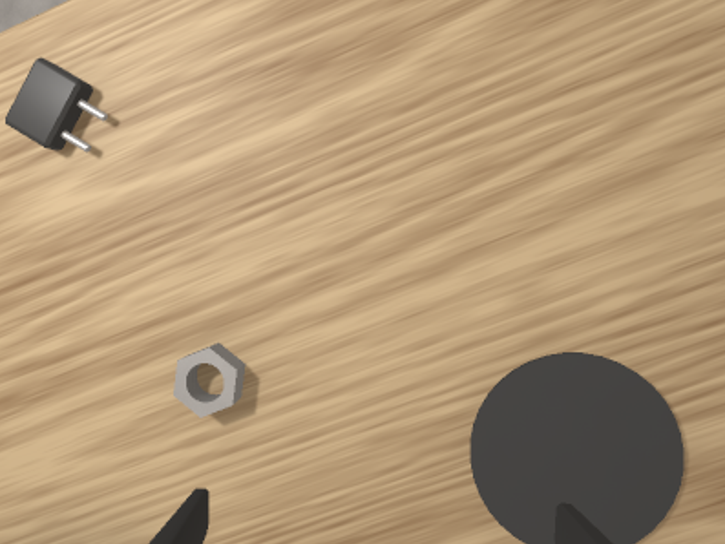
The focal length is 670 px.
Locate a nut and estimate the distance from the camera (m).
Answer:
(192, 387), 0.352 m

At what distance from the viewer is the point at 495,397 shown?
34.4cm

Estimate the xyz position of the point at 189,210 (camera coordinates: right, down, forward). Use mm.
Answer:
(-94, -33, 357)

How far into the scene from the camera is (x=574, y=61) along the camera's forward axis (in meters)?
0.335

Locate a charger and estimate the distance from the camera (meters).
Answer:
(52,106), 0.343 meters

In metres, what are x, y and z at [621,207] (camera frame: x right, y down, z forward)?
(0.129, -0.032, 0.337)

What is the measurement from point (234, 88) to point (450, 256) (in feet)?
0.475

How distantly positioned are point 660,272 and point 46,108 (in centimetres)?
32.6

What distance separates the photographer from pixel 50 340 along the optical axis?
36.8 centimetres

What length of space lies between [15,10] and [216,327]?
976 mm

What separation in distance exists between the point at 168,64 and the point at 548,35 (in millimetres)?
199

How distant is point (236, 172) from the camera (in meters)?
0.354

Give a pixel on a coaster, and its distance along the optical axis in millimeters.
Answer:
[576,449], 342 millimeters

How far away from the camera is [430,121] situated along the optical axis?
0.343 m

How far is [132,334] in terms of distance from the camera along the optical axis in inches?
14.31

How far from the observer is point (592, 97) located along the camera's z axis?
336 mm

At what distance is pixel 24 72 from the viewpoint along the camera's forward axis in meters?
0.361
